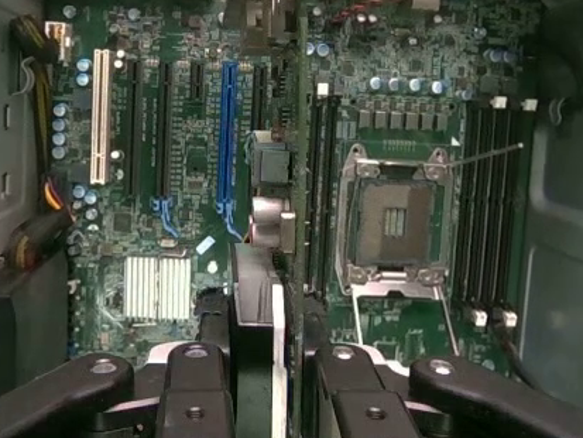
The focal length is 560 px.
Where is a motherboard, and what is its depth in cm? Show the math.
Position in the image: (172, 123)
Opposite edges: (56, 166), (527, 174)
Apparent size = √((527 − 56)² + (174 − 166)²) = 471 px
Actual size ≈ 31.6 cm
Depth = focal length × actual size / apparent size = 560 × 31.6 / 471 = 37.6 cm
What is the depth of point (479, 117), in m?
0.37
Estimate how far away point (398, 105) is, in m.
0.37
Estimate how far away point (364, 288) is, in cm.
36.7
